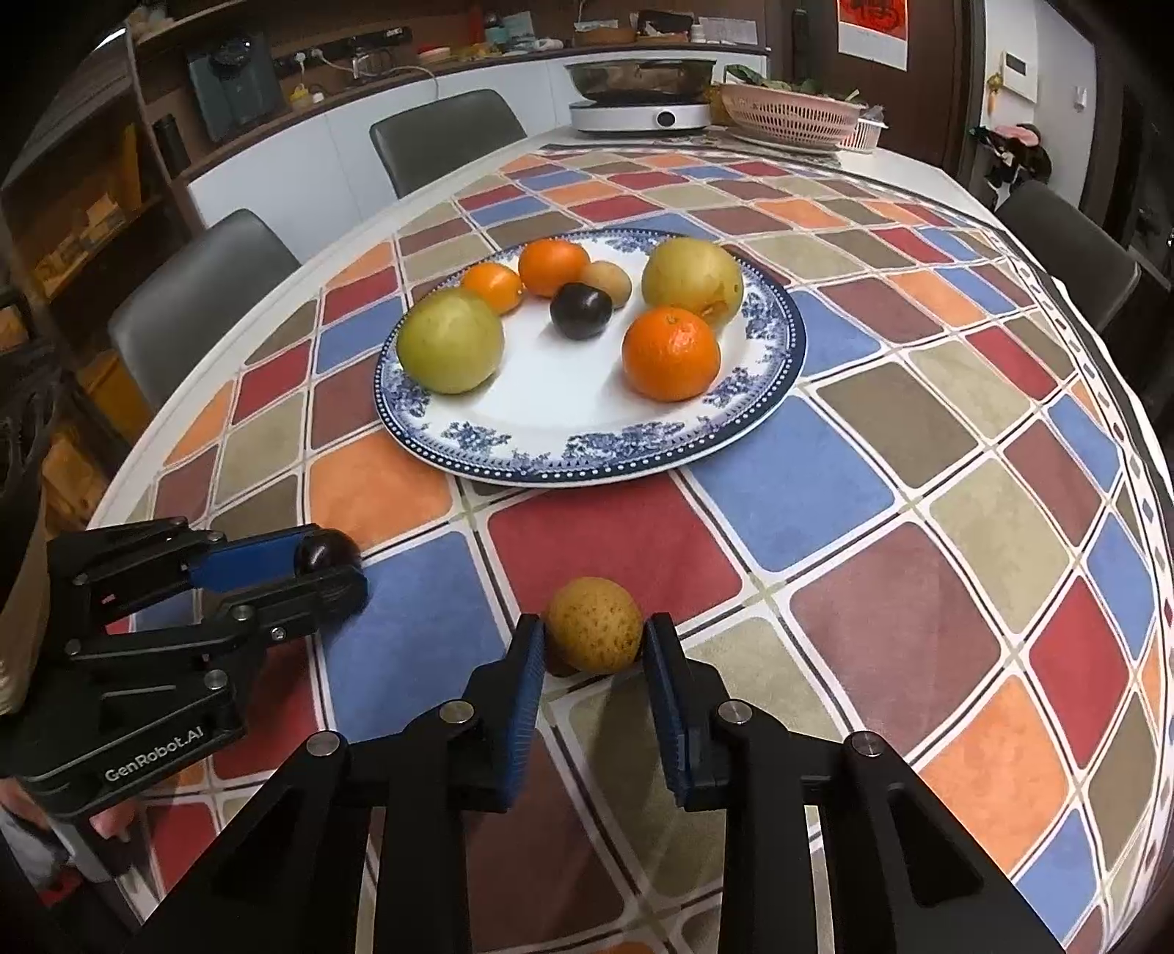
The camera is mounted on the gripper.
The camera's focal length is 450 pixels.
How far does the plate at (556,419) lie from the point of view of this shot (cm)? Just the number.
18.2
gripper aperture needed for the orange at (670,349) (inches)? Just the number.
1.5
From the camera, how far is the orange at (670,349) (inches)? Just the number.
6.4
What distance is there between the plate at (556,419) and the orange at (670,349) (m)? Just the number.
0.054
